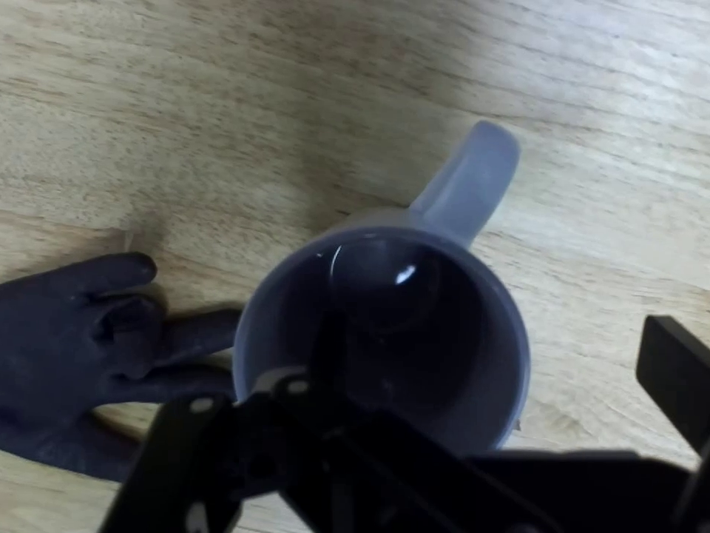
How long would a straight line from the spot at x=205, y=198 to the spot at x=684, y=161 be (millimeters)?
approx 237 millimeters

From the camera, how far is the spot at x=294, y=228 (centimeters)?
Approximately 27.7 centimeters.

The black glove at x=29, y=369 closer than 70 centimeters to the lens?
yes

